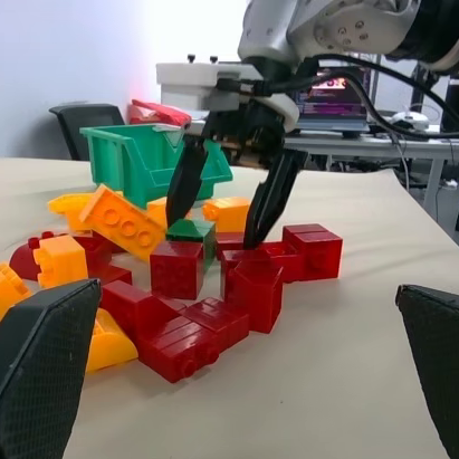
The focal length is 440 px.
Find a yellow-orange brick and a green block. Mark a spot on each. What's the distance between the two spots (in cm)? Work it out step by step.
Yellow-orange brick: at (60, 259), depth: about 24.4 cm
Green block: at (188, 229), depth: about 34.1 cm
Offset in the image plane: about 6.9 cm
Depth offset = 34.1 - 24.4 = 9.7 cm
Total distance = sqrt(offset in the image plane^2 + depth offset^2) = sqrt(6.9^2 + 9.7^2) = 11.9 cm
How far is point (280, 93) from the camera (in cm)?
30.1
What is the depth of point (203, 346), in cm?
23.4
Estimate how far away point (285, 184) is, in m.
0.33
